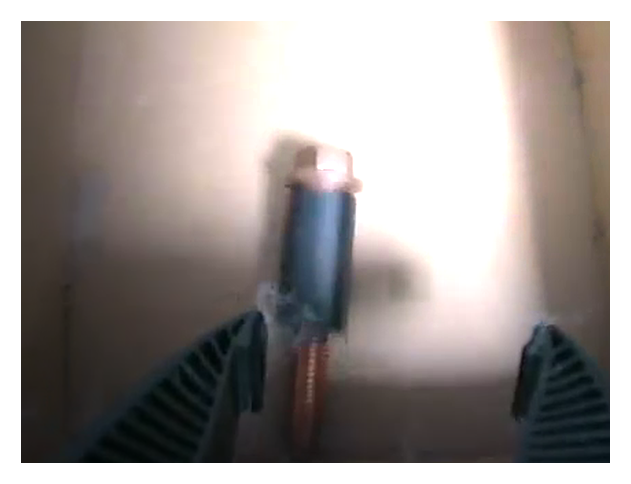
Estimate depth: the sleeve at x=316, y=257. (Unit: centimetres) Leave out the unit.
15.7
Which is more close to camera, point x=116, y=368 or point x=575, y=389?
point x=575, y=389
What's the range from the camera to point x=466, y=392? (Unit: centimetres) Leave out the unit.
16.5
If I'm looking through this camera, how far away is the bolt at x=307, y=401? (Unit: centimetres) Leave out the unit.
15.8
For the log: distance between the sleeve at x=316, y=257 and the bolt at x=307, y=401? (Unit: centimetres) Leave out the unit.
3.6
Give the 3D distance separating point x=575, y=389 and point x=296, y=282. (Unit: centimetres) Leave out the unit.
7.7
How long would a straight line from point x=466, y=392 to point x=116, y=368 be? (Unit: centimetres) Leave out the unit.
9.5
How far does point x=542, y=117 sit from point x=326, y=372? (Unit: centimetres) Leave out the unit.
9.5
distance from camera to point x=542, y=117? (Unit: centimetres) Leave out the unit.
17.7
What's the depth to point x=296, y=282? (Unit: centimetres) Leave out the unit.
15.8
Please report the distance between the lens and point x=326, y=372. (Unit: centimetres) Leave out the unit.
16.2
